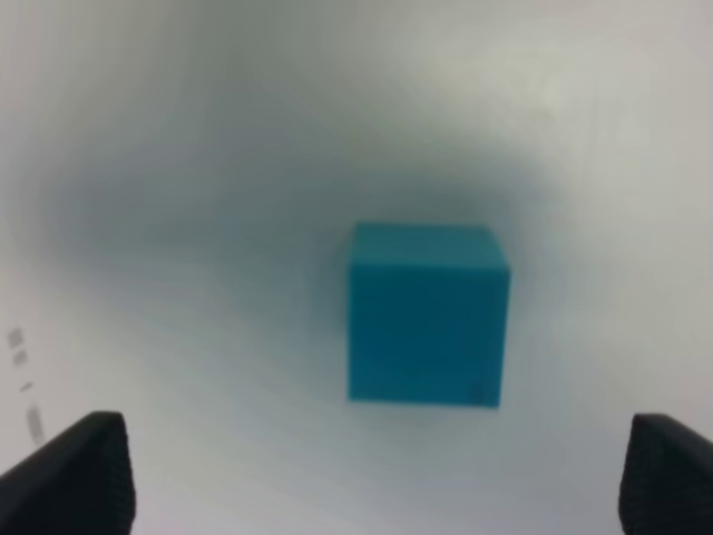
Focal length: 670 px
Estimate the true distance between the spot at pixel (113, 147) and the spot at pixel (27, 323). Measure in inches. 2.4
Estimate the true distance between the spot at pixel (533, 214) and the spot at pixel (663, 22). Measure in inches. 2.5
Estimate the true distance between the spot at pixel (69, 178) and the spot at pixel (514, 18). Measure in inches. 5.4
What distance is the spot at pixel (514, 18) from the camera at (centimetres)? 18.9
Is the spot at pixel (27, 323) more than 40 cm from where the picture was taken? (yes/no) No.
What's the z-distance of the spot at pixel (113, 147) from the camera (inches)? 7.9
